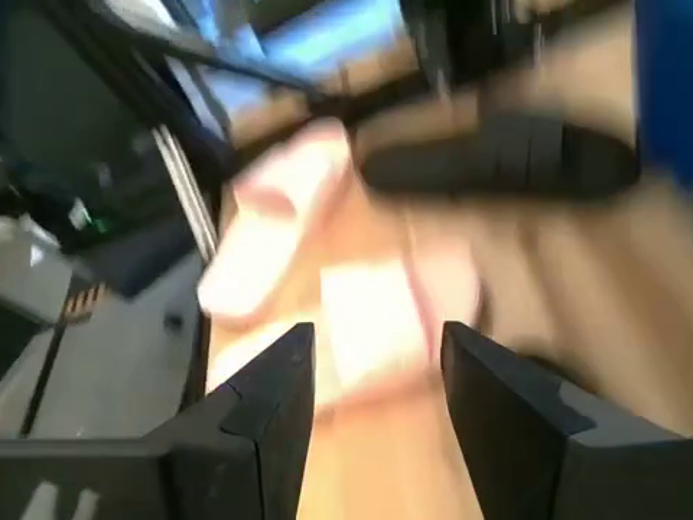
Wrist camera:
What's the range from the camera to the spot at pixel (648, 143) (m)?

0.381

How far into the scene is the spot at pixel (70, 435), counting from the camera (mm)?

1682

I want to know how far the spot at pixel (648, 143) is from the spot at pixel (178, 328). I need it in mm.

1652

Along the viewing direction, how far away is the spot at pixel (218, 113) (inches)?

24.6

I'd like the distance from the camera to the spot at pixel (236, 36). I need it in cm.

78.7

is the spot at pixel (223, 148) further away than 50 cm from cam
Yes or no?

yes

